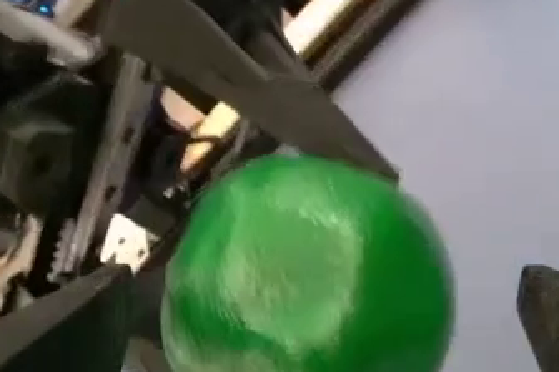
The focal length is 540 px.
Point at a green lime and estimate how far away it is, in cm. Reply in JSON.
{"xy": [308, 306], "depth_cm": 9.4}
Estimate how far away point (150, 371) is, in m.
0.15
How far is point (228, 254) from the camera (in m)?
0.10
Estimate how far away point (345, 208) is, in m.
0.10
